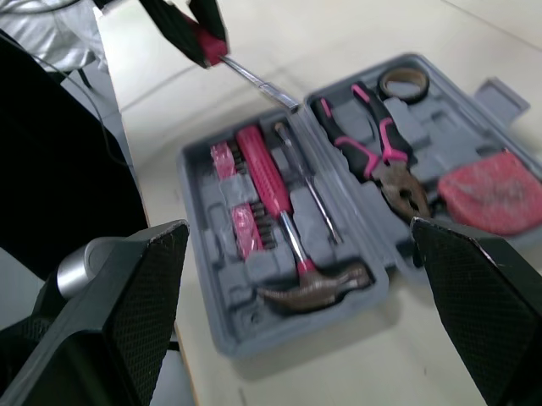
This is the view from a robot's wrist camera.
### Guess how far the hammer near <288, 228> is from the lens.
24.6 centimeters

### I need to know if pixel <430, 141> is closer than 20 centimeters to the camera.
no

### need distance pixel <526, 155> to the hammer near <288, 228>
17.4 centimeters

### Relative to pixel <526, 155>, how far back does pixel <273, 41> sit?
18.2 centimeters

### Is pixel <519, 35> further away from the camera than pixel <388, 128>?
yes

### Looking at this photo, would you say pixel <240, 156> is nearer to the camera than pixel <149, 99>?
yes

### How far apart, point to point, are pixel <149, 99> and pixel <388, 128>?
29.2 centimeters

### Measure how far pixel <519, 35> and pixel <240, 156> are from each other.
30.2 centimeters

